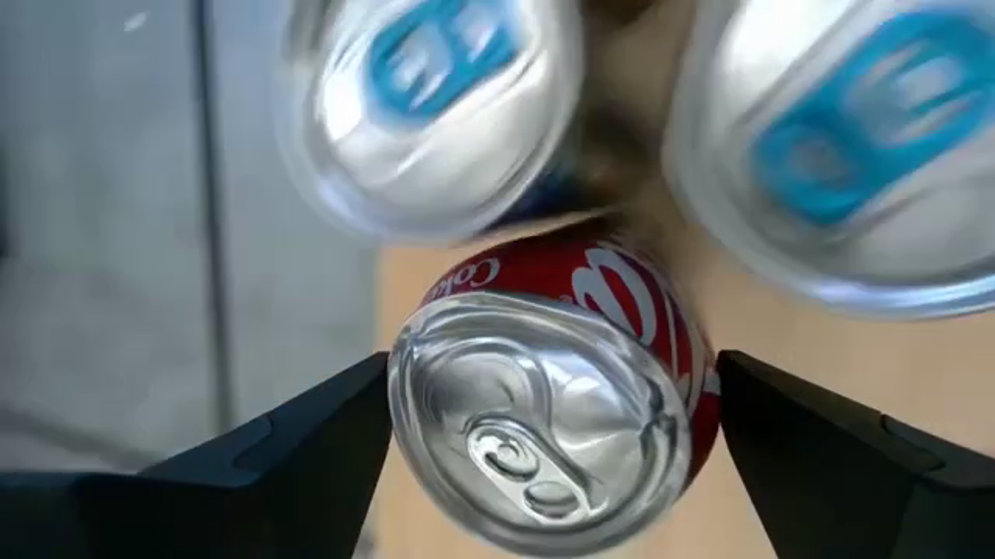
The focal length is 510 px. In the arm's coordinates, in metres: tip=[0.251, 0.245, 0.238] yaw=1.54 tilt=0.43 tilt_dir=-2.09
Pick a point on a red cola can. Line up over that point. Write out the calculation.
Red cola can: pixel (548, 387)
Going straight down, the gripper lands at: (548, 372)
Offset right in the picture: about 0.007 m
Offset up in the picture: about 0.005 m, ignoring height (the point only appears below the landing spot because of the viewpoint)
Picture right, in the arm's axes = (cos(yaw), sin(yaw)) = (cos(1.54), sin(1.54)) = (0.031, 1.000)
Picture up, in the arm's axes = (-sin(yaw), cos(yaw)) = (-1.000, 0.031)
Move = offset right * picture right + offset up * picture up = 0.007 * (0.031, 1.000) + 0.005 * (-1.000, 0.031) = (-0.005, 0.007) m
Target = tip + move = (0.251, 0.245) + (-0.005, 0.007) = (0.246, 0.252) m
Length of the move = sqrt((-0.005)^2 + 0.007^2) = 0.009 m
Lined up already (within 0.02 m)? 0.009 < 0.02, so yes
